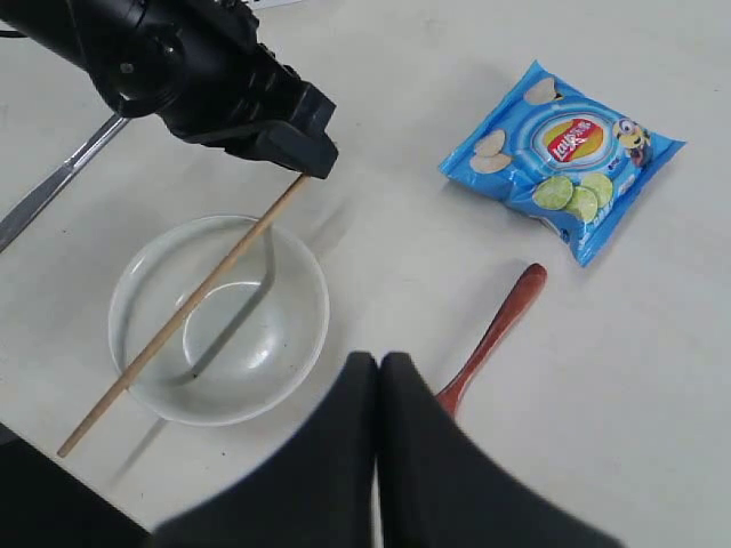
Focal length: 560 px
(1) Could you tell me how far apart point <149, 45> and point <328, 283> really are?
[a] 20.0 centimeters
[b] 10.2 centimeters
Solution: [a]
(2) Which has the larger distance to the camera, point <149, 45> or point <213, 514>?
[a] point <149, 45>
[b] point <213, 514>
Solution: [a]
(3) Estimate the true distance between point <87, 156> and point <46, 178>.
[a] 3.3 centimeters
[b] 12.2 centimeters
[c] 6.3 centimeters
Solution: [a]
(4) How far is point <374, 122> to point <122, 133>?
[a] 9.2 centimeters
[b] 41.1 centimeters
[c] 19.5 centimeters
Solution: [c]
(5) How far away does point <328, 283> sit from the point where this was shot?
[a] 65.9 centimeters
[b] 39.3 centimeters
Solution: [b]
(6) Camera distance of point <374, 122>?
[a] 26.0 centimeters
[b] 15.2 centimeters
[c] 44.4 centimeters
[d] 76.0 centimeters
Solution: [c]
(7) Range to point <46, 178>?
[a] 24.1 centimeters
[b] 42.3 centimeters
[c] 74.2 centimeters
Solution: [b]
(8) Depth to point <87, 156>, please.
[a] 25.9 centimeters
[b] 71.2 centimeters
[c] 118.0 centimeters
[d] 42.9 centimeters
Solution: [d]
